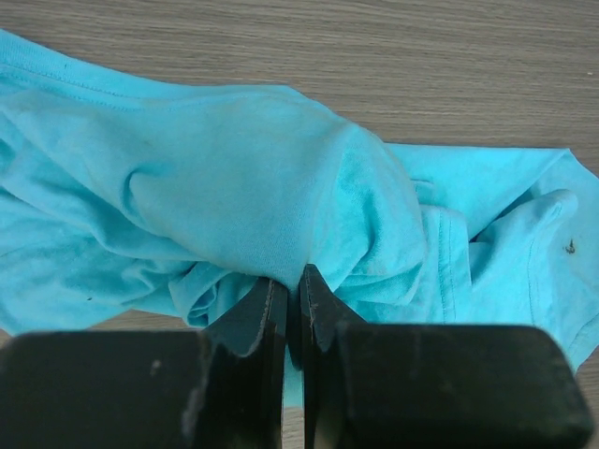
Give the depth of pixel x=499, y=112 relative to the camera. Answer: Approximately 27.1 cm.
Give the depth of pixel x=152, y=263 relative to the camera. Answer: Approximately 19.2 cm.
Give the depth of pixel x=211, y=42 relative to the camera. Answer: Approximately 22.5 cm.
